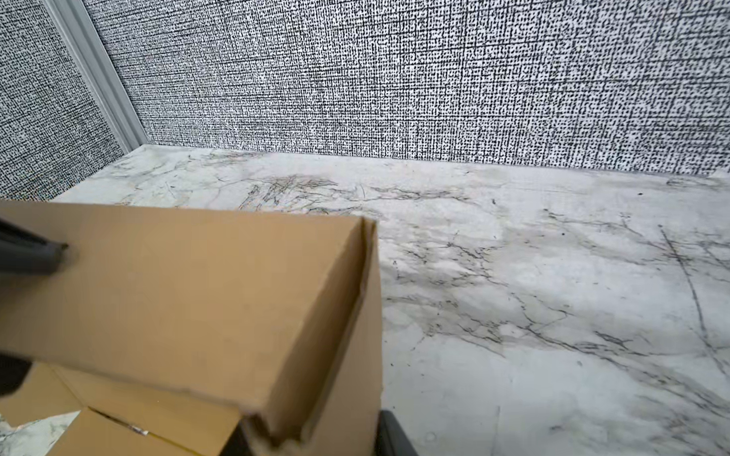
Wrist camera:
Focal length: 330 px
Query: From the viewpoint of this shot, is the spot at pixel 462,234 under 0.6 meters away?
Result: Yes
Query: Depth of the spot at pixel 3,63 from the viewer in metres? Round it.
Result: 0.44 meters
Query: How far away from the viewer does the spot at pixel 459,446 sit in metres? Round it.
Result: 0.18 meters
Query: Which of these two is further from the camera: the spot at pixel 541,422, the spot at pixel 699,245?
Result: The spot at pixel 699,245
